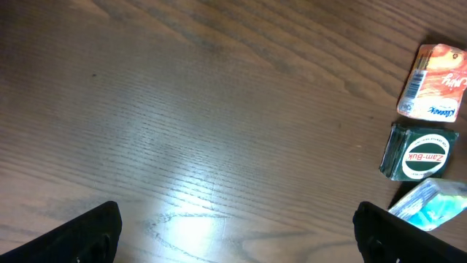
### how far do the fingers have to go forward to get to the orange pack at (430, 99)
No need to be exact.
approx. 16 cm

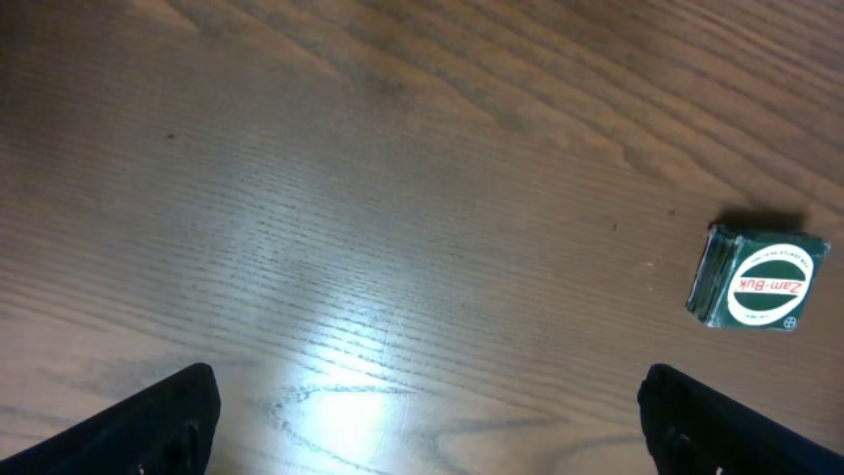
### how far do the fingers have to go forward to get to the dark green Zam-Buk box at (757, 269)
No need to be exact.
approx. 15 cm

